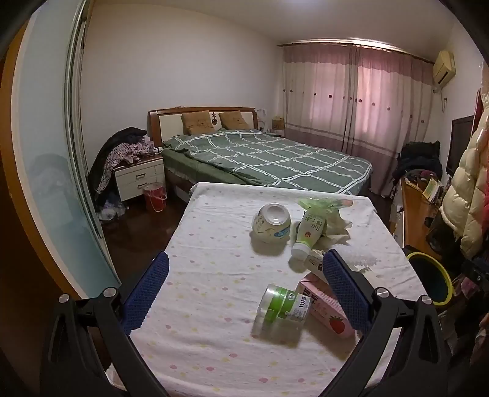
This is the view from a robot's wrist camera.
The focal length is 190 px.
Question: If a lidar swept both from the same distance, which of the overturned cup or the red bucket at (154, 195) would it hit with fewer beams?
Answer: the overturned cup

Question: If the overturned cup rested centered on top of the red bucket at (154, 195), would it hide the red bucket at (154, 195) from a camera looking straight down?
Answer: no

